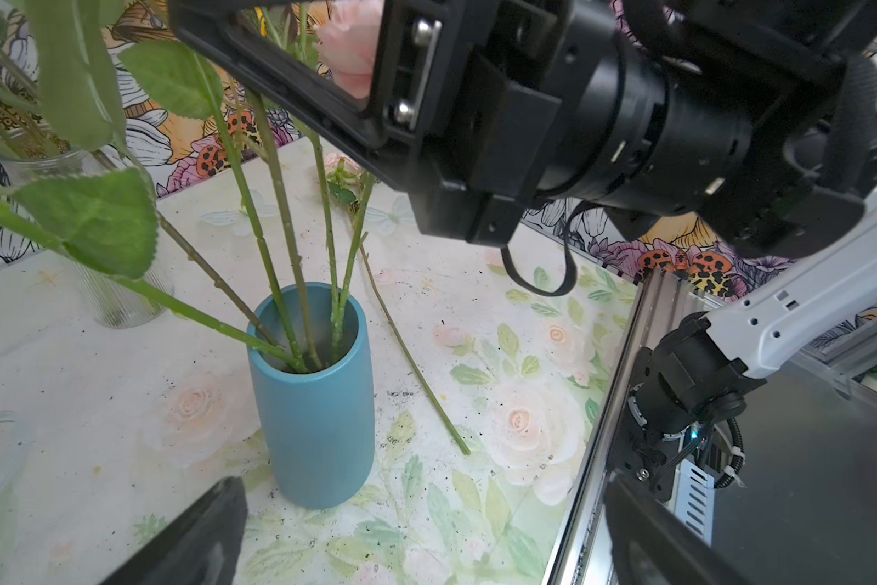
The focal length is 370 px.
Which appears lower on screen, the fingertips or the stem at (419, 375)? The fingertips
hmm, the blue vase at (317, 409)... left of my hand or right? Left
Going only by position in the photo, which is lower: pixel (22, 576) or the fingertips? Pixel (22, 576)
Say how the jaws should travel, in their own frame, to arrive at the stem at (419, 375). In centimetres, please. Left: 1.1 centimetres; down: 20.5 centimetres; forward: 30.0 centimetres
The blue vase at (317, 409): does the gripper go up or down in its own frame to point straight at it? Down
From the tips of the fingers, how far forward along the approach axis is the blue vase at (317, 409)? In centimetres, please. 10.8 centimetres
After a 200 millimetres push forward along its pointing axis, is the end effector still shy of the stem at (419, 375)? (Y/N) Y
